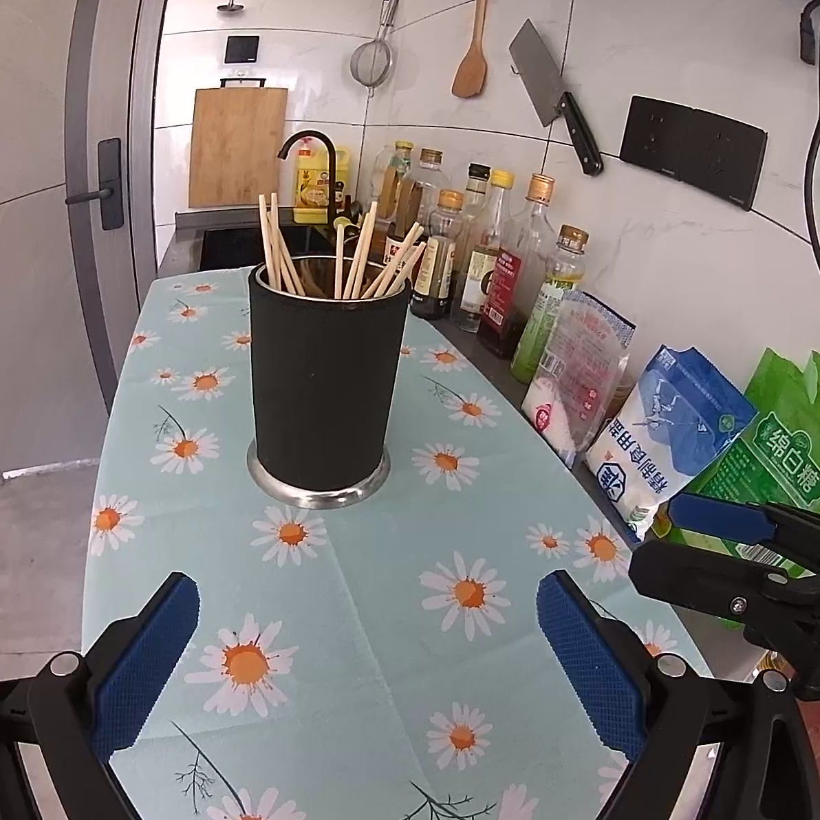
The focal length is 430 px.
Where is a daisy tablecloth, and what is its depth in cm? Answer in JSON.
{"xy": [370, 618], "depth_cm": 25.9}
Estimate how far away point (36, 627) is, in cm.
93.8
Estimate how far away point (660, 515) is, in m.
0.35
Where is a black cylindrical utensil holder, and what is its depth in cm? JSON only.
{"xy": [327, 383], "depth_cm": 25.9}
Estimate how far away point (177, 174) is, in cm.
89.5
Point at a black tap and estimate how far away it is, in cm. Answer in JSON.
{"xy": [331, 181], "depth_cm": 93.1}
